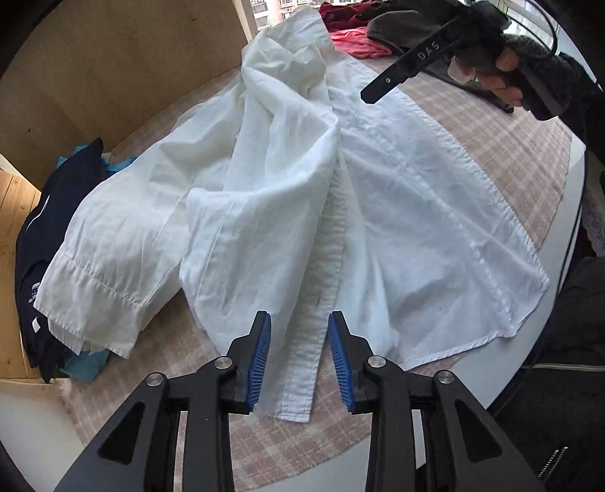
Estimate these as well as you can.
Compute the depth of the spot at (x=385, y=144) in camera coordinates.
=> About 0.217 m
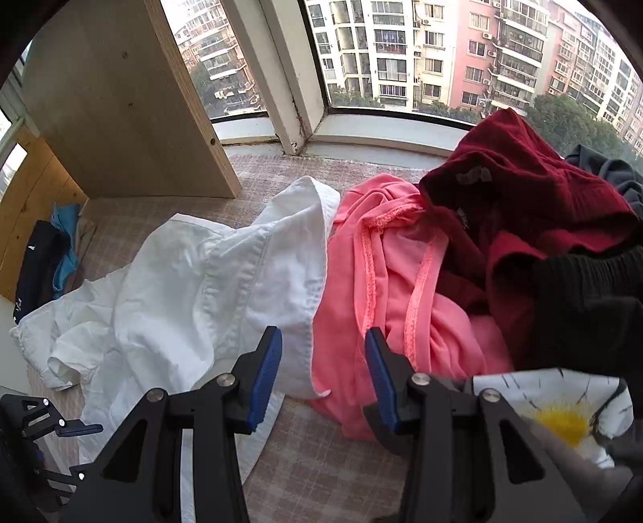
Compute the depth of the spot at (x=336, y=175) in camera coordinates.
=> About 0.256 m
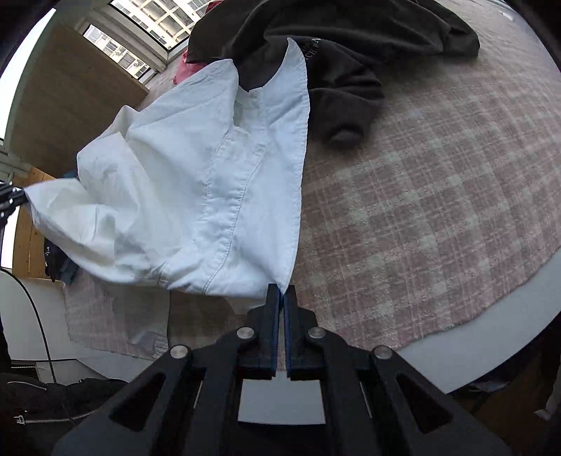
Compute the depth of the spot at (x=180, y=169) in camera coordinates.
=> About 0.163 m
